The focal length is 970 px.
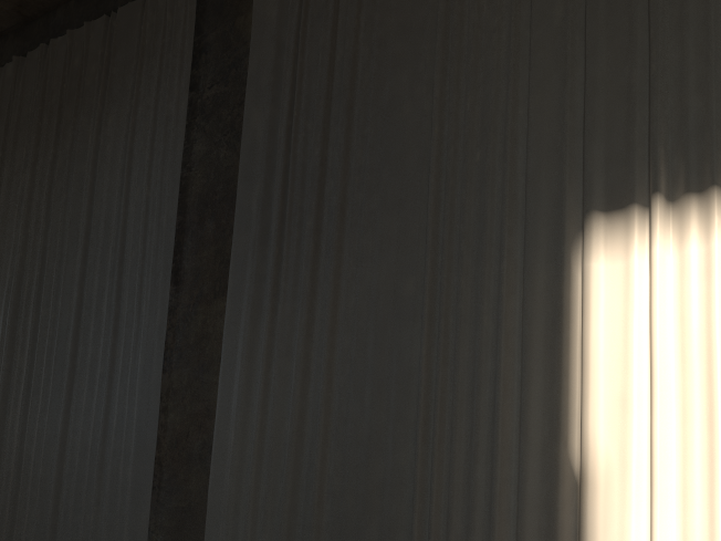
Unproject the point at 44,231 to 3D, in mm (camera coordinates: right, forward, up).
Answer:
(-3998, 13009, 447)

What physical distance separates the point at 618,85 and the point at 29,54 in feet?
30.4

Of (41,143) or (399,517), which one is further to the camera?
(41,143)

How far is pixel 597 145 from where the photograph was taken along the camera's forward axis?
812cm

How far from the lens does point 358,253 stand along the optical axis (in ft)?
31.1

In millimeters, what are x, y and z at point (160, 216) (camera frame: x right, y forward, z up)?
(-2265, 11603, 585)

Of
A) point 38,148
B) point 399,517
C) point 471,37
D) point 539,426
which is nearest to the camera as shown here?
point 539,426

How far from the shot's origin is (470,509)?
7751 mm

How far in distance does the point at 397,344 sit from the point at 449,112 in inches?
86.3

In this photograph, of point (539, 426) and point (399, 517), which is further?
point (399, 517)

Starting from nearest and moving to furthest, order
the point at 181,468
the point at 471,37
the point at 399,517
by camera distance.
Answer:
the point at 399,517, the point at 471,37, the point at 181,468

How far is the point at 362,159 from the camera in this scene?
9.84 metres

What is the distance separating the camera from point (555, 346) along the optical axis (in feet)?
25.5

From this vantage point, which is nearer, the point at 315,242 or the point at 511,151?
the point at 511,151

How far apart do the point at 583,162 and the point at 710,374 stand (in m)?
2.25

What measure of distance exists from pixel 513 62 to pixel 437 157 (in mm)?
1051

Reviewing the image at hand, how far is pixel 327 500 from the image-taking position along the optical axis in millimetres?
8787

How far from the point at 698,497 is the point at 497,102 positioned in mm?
4034

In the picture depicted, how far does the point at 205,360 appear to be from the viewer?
1064 cm

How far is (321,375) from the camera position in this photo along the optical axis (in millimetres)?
9213

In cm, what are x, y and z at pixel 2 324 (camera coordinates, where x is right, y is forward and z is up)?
(-459, 1299, -73)

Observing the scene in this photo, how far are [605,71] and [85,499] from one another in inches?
279

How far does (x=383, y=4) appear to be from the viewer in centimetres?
1030
